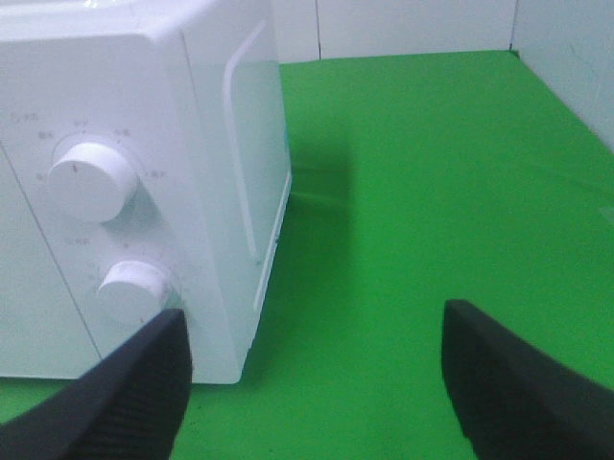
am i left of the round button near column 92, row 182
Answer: No.
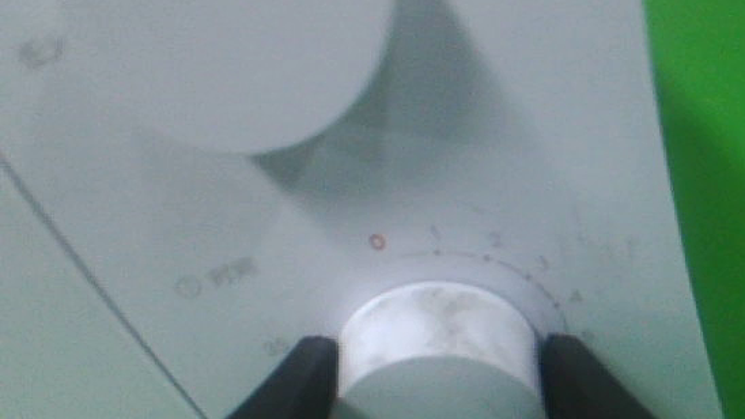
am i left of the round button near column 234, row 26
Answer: No.
